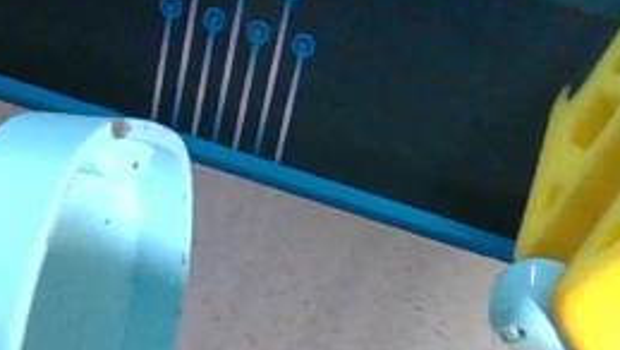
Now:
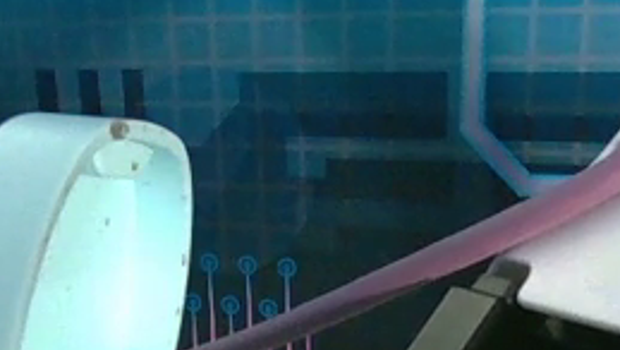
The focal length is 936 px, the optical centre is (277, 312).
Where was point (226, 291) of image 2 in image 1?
[213, 1]
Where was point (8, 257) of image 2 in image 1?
moved
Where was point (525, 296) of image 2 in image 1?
moved
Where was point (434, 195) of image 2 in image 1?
out of view
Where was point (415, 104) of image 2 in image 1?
out of view
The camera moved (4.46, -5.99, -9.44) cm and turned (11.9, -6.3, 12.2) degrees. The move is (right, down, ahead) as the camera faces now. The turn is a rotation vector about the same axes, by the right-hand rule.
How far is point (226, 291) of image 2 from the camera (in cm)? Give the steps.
Same point in image 1: (213, 1)
Lens distortion: small
Corrected for the turn = (213, 1) rotated by (-11.9, 6.3, -12.2) degrees = (275, 214)
Shift in y = 214 − 291 = -77 px
Pixels from centre = 214 − 312 = -98 px
Depth = (focal length × move down − pixels from centre × move ahead) ÷ shift = (936 × (-5.99) − (-98) × (-9.44)) ÷ (-77) = (-5606.64 − 925.12) ÷ (-77) = -6531.76 ÷ (-77) = 84.8 cm
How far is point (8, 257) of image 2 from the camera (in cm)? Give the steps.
Same point in image 1: it moved, so can't triangulate
Depth ≈ 6.2 cm
